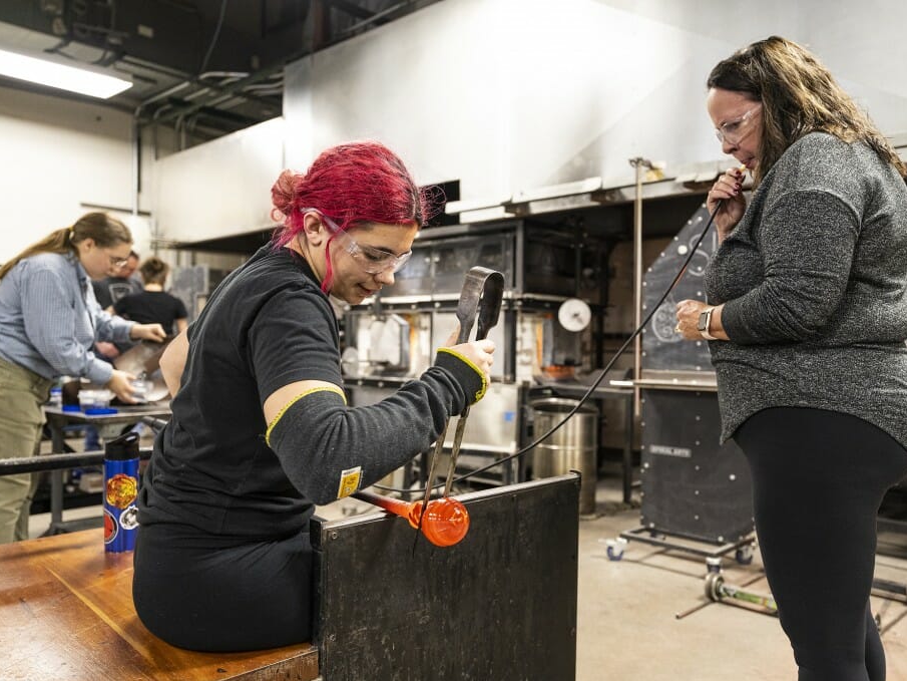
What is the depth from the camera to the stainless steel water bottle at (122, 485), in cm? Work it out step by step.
Edge pixels: (122, 434), (119, 553)
Real size across the line of sight ~ 26.1 cm
Size in pixels = sqrt((122 - 119)**2 + (553 - 434)**2) = 119 px
Focal length ~ 700 px
Depth = focal length * real size / size in pixels = 700 * 26.1 / 119 = 153.5 cm
